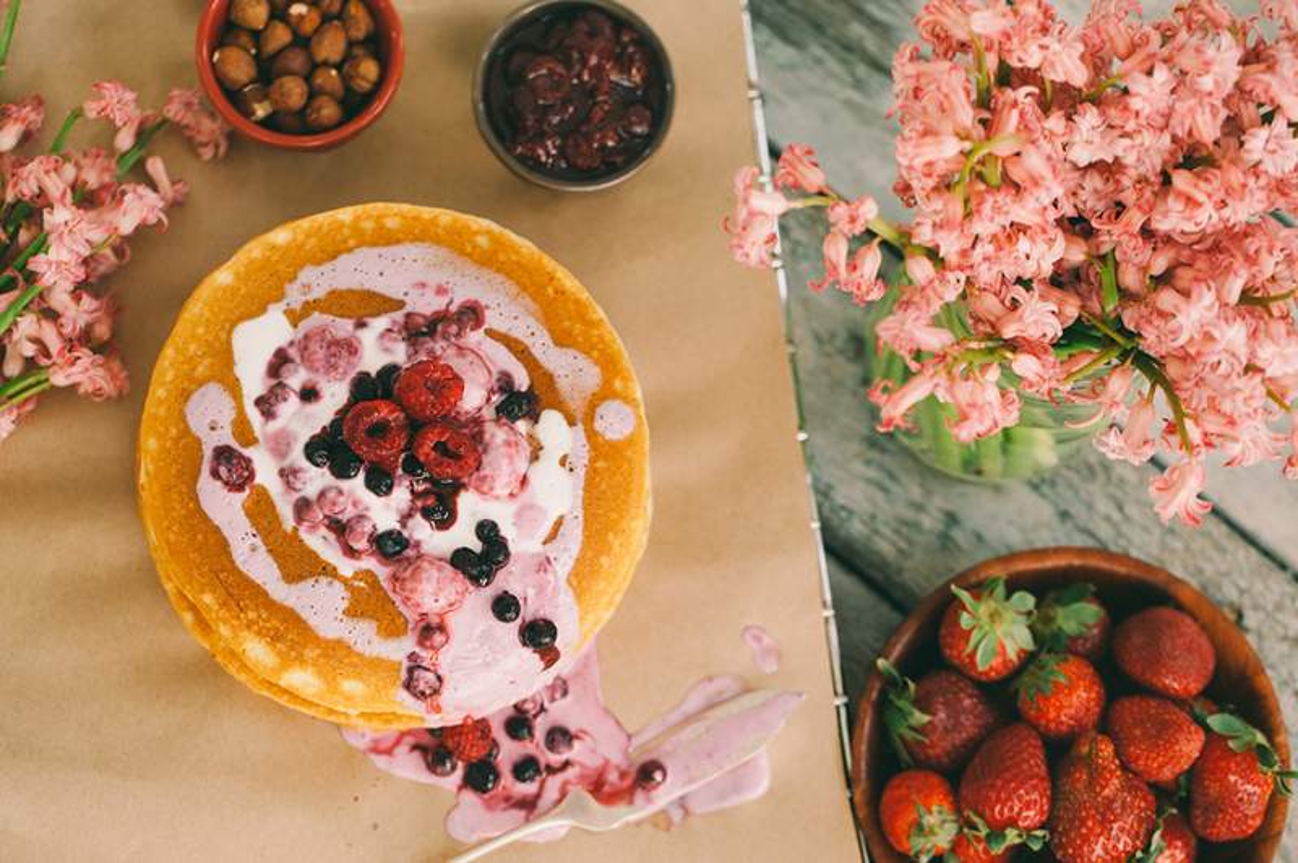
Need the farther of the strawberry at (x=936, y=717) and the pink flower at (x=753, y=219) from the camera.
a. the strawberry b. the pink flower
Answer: a
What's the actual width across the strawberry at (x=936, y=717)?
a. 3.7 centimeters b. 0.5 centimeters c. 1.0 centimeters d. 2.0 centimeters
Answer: a
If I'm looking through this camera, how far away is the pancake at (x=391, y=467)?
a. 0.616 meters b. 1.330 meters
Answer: a
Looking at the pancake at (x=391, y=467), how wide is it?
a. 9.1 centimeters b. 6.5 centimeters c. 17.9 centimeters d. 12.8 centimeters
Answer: c
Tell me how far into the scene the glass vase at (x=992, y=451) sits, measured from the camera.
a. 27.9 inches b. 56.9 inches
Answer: a
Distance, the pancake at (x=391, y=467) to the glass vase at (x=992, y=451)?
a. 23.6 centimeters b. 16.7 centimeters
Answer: a
